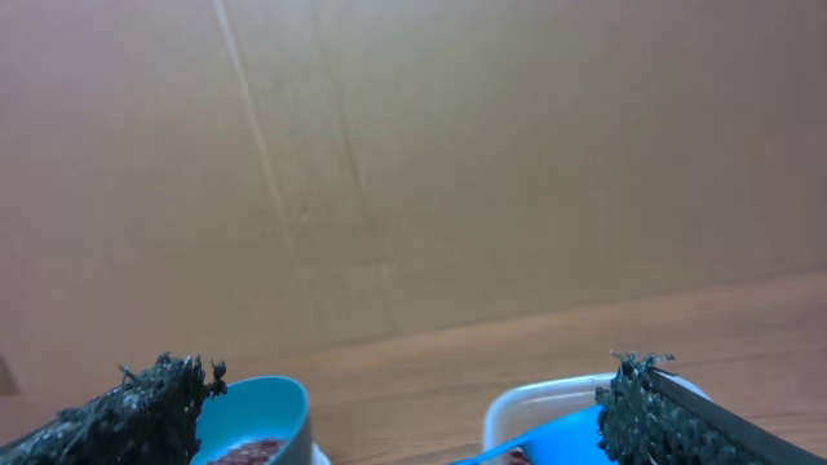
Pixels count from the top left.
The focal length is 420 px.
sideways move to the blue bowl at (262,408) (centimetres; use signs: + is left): 14.9
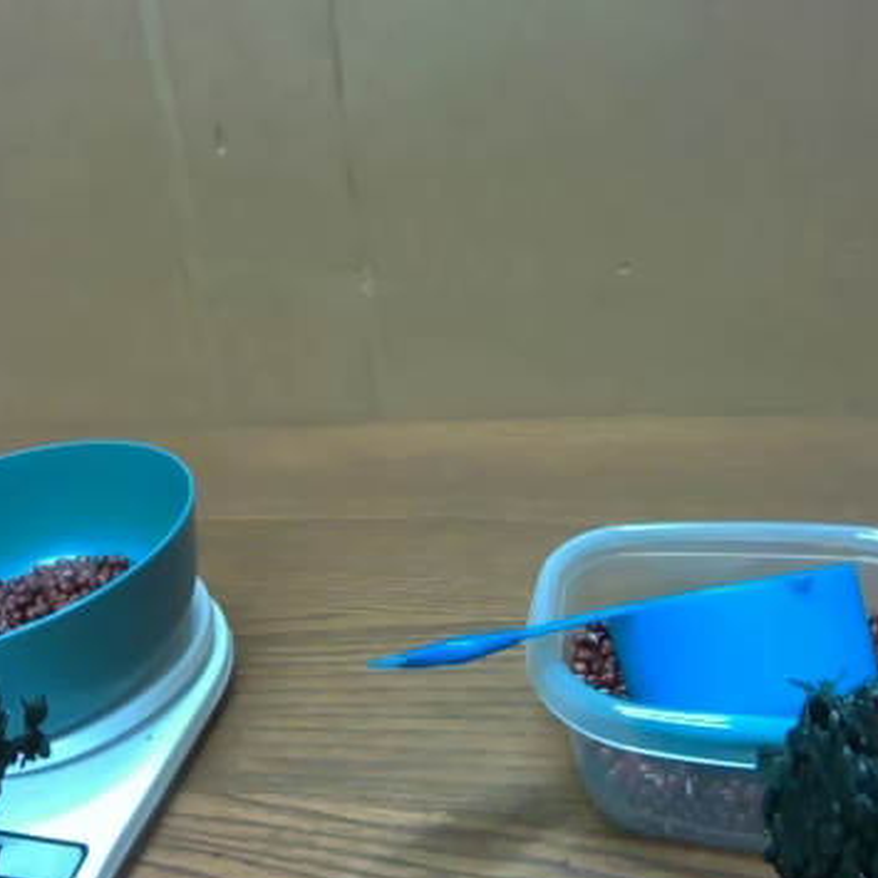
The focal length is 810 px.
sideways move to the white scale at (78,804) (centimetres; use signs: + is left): 12.2
